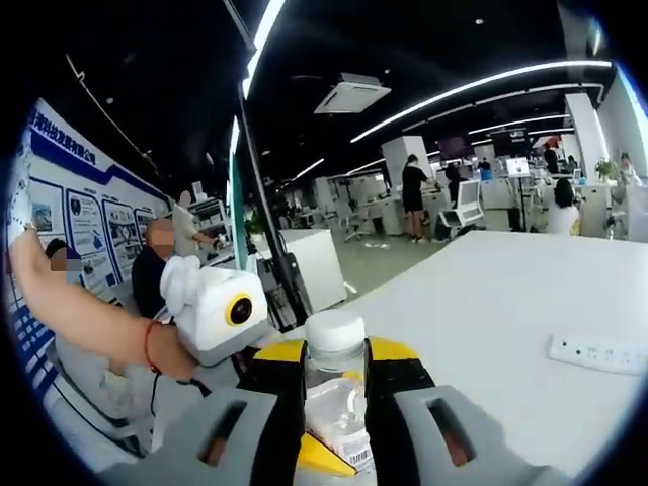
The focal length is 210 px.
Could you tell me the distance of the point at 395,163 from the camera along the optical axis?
193.71 inches

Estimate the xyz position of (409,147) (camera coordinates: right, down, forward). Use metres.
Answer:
(1.824, -2.405, 4.577)

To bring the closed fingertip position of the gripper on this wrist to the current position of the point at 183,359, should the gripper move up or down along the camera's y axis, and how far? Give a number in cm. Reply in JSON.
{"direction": "down", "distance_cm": 4.8}

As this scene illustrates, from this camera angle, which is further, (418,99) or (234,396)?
(418,99)

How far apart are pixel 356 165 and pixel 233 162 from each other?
5.587m

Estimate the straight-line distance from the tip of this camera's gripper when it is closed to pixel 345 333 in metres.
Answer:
0.027

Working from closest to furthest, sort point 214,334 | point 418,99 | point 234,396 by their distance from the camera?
point 234,396 → point 214,334 → point 418,99

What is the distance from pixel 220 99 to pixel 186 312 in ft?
10.236

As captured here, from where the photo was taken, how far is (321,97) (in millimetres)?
2818

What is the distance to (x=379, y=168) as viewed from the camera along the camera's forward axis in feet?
18.033

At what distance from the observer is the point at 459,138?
2.700 m

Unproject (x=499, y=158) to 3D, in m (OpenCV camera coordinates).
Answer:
(2.296, -1.221, 2.123)

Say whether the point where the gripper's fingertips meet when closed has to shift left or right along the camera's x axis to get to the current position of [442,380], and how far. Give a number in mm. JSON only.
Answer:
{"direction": "right", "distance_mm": 136}

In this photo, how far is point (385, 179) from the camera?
532.6cm

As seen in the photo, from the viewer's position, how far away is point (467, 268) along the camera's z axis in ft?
1.664

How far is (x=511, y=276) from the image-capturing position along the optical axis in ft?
1.244

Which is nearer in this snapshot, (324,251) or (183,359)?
(183,359)

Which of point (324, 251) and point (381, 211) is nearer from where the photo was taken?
point (324, 251)

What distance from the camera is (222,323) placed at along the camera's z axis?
129 mm

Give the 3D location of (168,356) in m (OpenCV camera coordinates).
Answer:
(-0.160, 0.107, 0.138)

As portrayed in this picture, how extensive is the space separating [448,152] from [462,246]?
10.598 ft

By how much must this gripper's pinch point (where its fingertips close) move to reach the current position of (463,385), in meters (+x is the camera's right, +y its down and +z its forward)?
(0.157, 0.127, 0.069)

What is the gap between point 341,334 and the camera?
0.102m

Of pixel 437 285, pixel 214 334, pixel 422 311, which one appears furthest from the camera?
pixel 437 285

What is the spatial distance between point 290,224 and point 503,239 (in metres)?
4.916

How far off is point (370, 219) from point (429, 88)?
311.1cm

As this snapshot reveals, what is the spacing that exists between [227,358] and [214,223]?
4.878m
